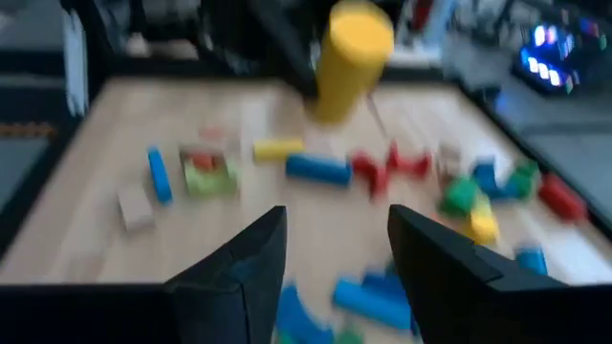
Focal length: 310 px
**Question:** what is distance of the point at (x=555, y=228) to the camera
**Answer:** 42.3 cm

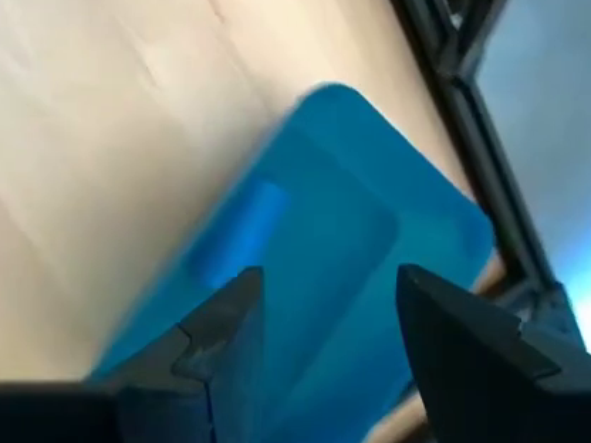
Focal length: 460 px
**Question:** what is distance of the point at (x=84, y=29) to the camera
**Answer:** 22.5 cm

